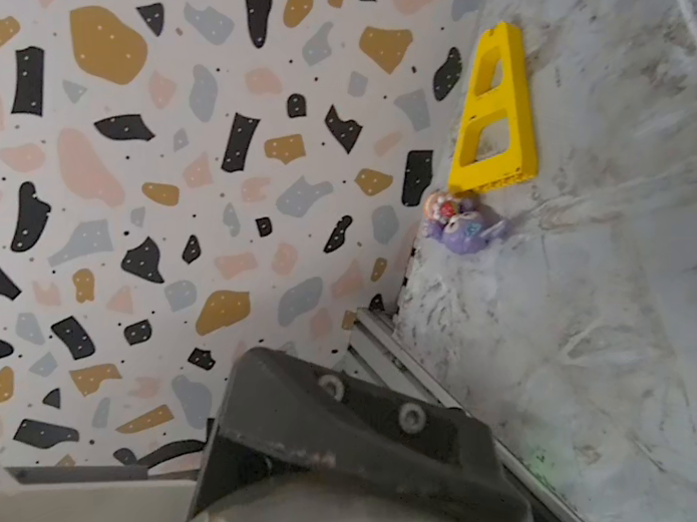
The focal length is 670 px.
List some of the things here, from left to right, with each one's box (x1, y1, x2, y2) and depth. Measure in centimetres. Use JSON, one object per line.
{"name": "small purple toy", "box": [424, 190, 505, 254], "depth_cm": 54.1}
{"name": "yellow plastic wedge", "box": [448, 22, 538, 195], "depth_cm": 53.6}

